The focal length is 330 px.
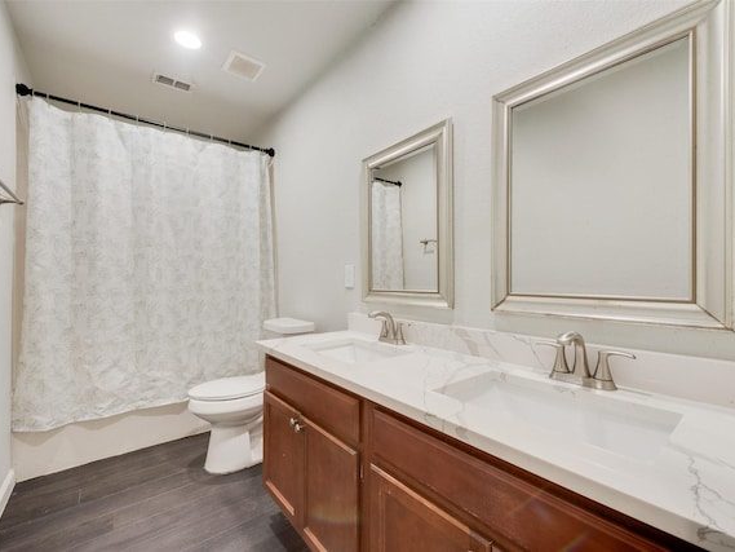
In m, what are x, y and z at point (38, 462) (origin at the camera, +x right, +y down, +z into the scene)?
(-1.88, 1.06, 1.87)

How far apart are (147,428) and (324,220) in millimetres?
1835

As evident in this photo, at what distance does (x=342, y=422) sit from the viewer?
3.25 ft

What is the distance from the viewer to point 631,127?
2.94 feet

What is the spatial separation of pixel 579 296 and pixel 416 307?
645mm

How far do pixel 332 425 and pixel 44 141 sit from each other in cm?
223

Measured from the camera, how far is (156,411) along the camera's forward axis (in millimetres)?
2230

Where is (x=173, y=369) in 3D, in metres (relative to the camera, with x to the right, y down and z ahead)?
(-1.31, 0.63, 2.21)

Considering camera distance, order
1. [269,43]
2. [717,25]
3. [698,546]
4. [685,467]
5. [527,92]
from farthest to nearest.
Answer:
[269,43]
[527,92]
[717,25]
[685,467]
[698,546]

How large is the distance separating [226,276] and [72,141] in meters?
1.17

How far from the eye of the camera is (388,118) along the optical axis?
1.61 metres

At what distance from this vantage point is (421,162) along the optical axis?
57.0 inches

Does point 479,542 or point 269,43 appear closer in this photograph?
point 479,542

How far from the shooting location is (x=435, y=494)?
0.72 m

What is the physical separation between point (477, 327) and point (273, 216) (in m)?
1.97

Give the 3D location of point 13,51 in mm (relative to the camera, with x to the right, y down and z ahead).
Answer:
(-1857, -1179, 1710)

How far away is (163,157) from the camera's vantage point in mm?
2214

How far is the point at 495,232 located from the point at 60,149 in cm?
240

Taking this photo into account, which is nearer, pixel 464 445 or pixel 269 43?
pixel 464 445

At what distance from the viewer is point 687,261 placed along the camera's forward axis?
2.64ft

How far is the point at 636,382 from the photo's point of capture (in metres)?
0.84

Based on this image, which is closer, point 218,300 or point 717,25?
point 717,25

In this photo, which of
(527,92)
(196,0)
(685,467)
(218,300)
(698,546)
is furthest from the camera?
(218,300)
